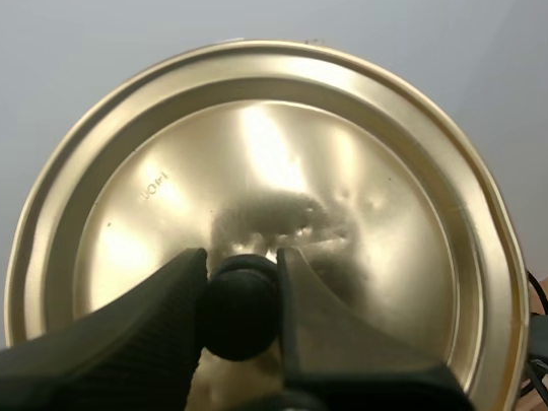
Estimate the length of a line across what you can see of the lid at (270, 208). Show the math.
Real size ≈ 16.1 cm
Edges: (40, 177), (516, 243)
Size in the image = √((516 - 40)² + (243 - 177)²) = 481 px
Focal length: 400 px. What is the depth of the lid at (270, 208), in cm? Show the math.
Depth = focal length × real size / size in the image = 400 × 16.1 / 481 = 13.4 cm
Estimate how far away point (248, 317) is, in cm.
10.8
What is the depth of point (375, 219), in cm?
13.7
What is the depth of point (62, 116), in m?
0.371
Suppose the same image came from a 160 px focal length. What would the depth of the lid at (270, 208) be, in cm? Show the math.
Depth = focal length × real size / size in the image = 160 × 16.1 / 481 = 5.4 cm
